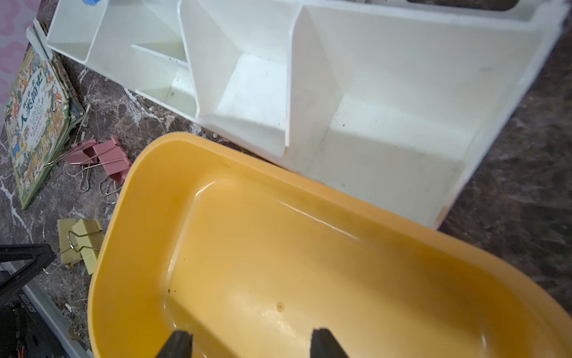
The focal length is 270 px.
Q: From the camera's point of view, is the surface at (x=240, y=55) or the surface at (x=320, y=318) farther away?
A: The surface at (x=240, y=55)
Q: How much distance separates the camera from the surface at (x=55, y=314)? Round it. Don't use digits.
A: Thirty centimetres
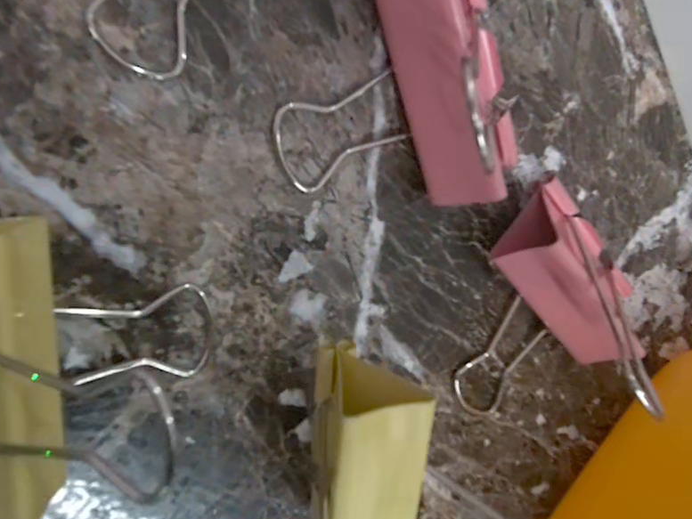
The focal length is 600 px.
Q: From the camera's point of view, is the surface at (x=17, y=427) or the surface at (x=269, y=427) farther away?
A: The surface at (x=269, y=427)
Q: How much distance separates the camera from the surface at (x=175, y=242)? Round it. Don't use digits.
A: Thirteen centimetres
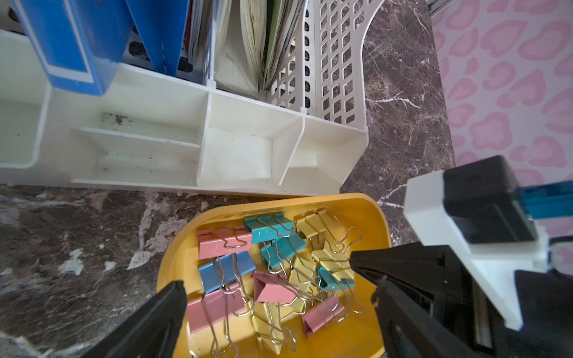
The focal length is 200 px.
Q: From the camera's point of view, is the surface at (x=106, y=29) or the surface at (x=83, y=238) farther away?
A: The surface at (x=83, y=238)
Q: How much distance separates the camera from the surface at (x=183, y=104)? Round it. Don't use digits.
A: Sixteen centimetres
